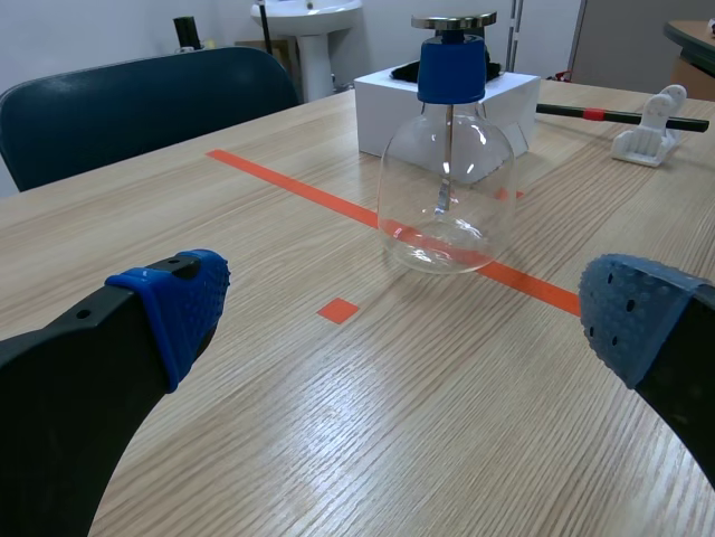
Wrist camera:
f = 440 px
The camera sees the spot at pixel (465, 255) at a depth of 287 millimetres.
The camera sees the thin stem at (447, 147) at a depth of 259 millimetres.
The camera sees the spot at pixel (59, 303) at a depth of 296 millimetres.
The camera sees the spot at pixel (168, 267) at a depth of 96 millimetres.
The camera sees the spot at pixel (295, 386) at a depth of 231 millimetres.
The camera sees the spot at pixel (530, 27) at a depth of 2420 millimetres.
